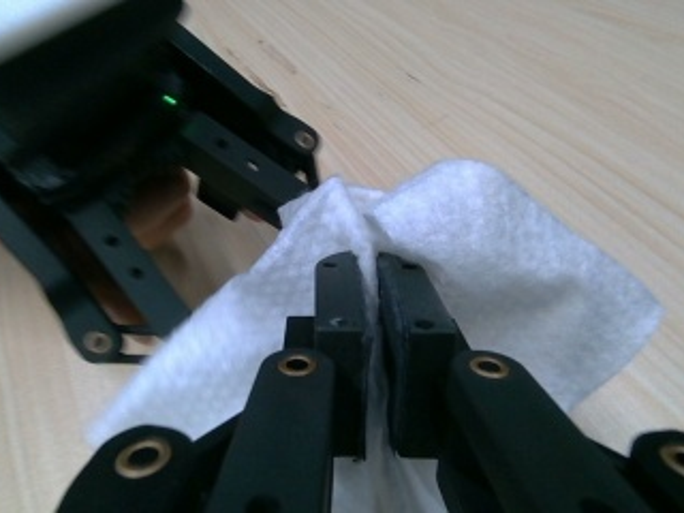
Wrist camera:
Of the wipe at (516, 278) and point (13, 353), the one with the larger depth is point (13, 353).
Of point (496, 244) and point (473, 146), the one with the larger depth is point (473, 146).
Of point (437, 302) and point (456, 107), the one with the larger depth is point (456, 107).
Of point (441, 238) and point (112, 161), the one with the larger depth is point (112, 161).
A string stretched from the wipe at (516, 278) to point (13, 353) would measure 20.4 cm.
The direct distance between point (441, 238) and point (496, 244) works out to 1.1 cm.
